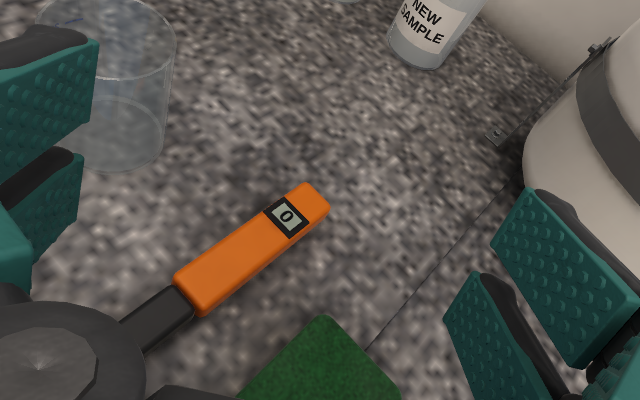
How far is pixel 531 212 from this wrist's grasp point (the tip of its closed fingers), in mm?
61

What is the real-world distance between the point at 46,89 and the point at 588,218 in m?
0.35

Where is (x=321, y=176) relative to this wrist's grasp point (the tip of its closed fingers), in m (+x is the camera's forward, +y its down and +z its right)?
(0.227, -0.018, 0.007)

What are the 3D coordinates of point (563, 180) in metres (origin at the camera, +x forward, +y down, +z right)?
(0.349, -0.014, 0.180)

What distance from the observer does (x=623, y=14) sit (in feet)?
1.61

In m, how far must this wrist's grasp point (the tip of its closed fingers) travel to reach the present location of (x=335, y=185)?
0.23

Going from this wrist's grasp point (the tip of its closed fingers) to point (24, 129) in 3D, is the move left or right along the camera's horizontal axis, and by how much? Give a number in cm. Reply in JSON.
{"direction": "left", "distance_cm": 4.9}

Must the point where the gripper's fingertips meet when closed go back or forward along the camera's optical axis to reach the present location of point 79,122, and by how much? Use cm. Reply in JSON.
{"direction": "back", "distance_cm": 1.8}

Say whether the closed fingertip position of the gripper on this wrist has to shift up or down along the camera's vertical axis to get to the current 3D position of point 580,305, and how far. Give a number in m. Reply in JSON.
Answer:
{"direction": "down", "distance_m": 0.022}

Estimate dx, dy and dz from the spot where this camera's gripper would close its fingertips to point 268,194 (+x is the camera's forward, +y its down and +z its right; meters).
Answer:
(0.202, -0.004, -0.031)

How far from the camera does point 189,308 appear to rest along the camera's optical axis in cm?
25.3

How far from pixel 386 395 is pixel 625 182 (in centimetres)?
20.7

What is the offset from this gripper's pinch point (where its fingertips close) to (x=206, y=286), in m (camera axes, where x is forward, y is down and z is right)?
(0.132, 0.048, -0.057)

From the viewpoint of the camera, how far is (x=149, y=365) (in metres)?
0.25

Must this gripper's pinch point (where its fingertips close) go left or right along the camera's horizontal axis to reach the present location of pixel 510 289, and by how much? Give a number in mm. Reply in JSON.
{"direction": "right", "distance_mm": 61}

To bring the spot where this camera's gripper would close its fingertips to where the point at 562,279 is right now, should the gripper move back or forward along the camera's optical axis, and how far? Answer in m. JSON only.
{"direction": "back", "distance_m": 0.024}

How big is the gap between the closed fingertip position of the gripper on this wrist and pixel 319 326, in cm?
14.5

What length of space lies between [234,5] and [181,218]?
230mm

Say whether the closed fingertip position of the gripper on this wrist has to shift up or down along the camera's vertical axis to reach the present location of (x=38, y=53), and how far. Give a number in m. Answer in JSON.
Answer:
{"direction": "up", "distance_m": 0.028}

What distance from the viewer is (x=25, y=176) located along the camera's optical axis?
10.4cm
